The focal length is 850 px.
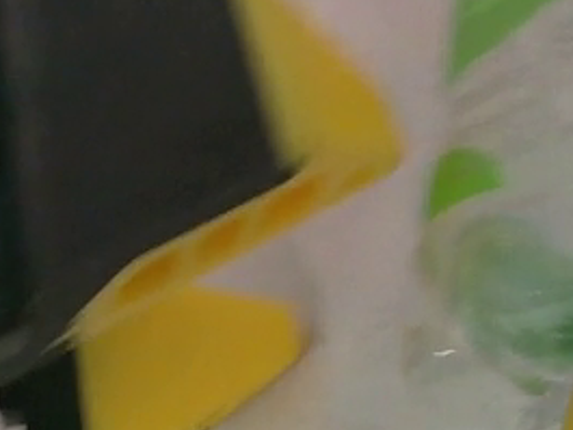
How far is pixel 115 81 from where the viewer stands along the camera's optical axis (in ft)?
0.355

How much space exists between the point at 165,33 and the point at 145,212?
0.091 feet

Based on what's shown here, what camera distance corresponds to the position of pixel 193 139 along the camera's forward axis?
107 mm

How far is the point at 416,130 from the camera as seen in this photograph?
24.3 cm

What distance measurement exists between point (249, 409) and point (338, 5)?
13.6 cm

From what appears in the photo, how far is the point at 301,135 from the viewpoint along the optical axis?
4.40 inches

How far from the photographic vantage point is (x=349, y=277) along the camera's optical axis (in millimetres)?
235

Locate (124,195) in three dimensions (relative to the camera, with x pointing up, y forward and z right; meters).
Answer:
(0.002, 0.101, -0.019)

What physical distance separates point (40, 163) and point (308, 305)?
5.80 inches

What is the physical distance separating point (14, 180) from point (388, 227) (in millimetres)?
144

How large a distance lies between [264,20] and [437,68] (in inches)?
5.39

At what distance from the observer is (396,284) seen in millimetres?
224

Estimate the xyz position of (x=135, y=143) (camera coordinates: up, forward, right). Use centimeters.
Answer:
(0.9, 10.5, -1.9)

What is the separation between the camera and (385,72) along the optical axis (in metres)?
0.261

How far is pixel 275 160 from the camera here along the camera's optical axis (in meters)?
0.109

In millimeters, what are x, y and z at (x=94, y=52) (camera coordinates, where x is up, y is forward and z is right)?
(21, 109, -25)

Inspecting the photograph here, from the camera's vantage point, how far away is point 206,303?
22.7 cm
